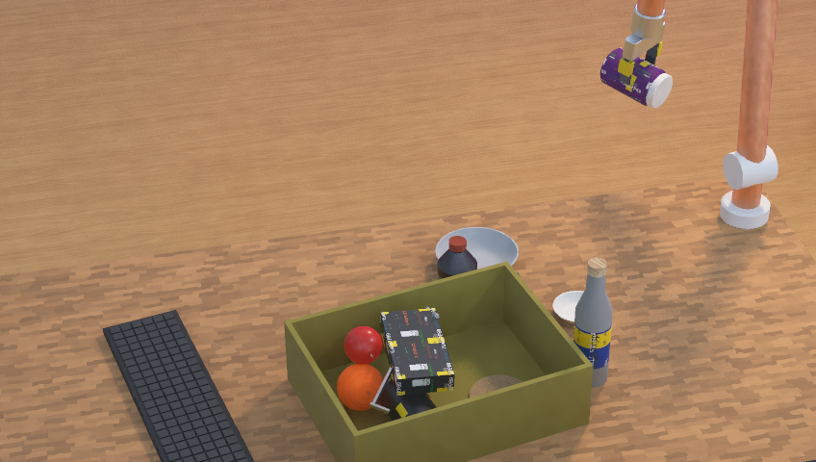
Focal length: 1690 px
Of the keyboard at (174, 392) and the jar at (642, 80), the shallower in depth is the keyboard.
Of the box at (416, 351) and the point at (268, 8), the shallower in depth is the box at (416, 351).
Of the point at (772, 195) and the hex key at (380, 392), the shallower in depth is the hex key at (380, 392).
